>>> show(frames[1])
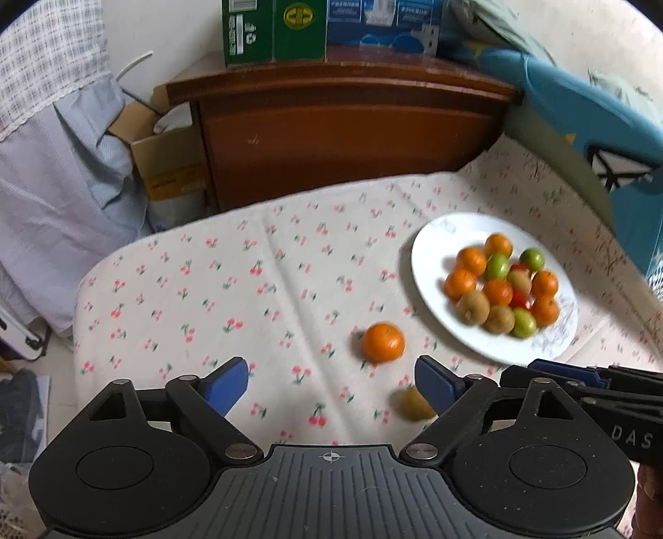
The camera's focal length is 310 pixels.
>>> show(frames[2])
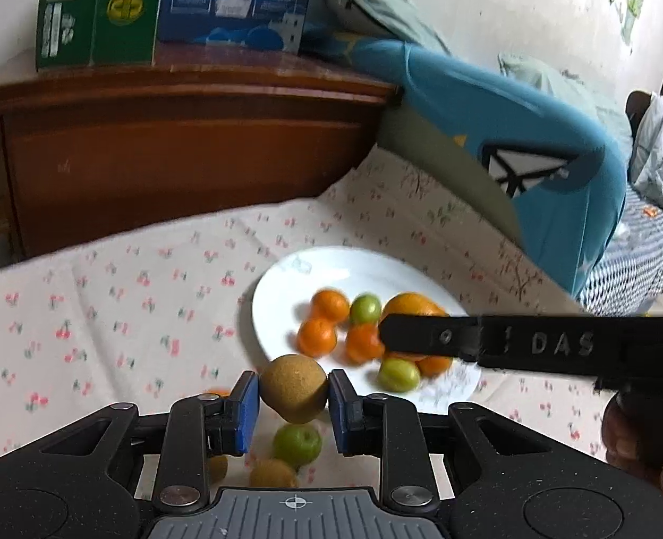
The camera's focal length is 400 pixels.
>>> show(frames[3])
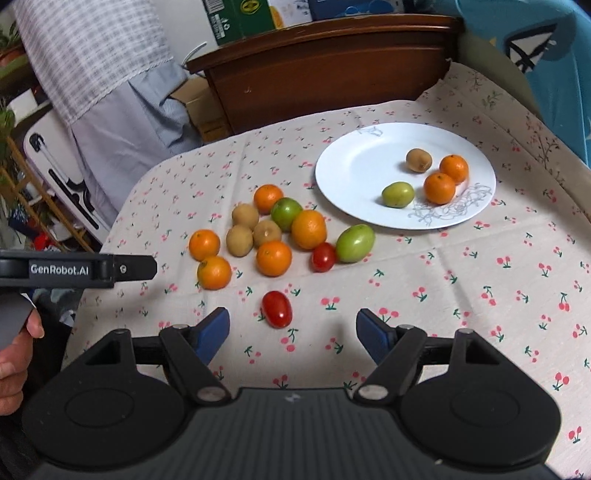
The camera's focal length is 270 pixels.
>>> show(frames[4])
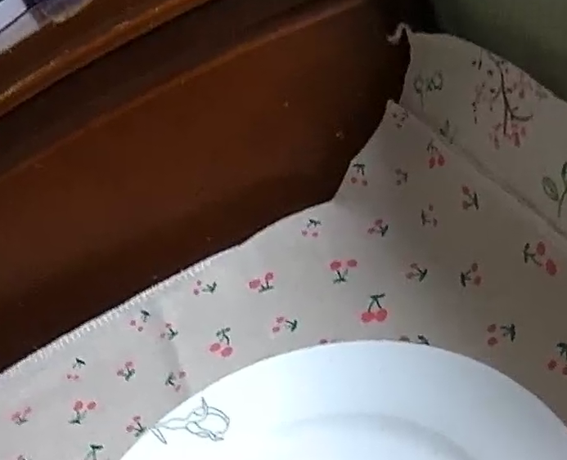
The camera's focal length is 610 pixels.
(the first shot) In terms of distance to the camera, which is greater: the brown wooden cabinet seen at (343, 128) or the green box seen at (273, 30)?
the brown wooden cabinet

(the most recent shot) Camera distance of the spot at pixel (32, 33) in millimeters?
about 272 mm

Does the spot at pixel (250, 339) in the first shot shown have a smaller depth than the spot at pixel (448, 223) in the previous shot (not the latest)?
no

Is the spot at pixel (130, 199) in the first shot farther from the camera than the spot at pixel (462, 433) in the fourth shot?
yes

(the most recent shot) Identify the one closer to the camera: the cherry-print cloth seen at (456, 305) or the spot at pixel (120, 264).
the cherry-print cloth seen at (456, 305)

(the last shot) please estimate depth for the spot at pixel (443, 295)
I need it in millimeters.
about 270 mm

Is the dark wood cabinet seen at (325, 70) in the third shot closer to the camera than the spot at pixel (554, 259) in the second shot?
no

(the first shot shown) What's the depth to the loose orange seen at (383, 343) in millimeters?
about 230 mm

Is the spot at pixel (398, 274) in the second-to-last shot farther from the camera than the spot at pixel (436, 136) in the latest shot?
no

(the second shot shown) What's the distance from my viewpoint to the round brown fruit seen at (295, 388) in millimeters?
about 135 mm

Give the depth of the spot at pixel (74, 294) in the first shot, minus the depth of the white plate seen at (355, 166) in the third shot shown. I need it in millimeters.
123 mm

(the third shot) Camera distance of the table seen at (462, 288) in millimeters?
about 178 mm

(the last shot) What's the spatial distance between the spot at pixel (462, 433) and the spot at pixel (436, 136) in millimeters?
about 145 mm

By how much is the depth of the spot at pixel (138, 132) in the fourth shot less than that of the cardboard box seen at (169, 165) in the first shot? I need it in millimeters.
129 mm

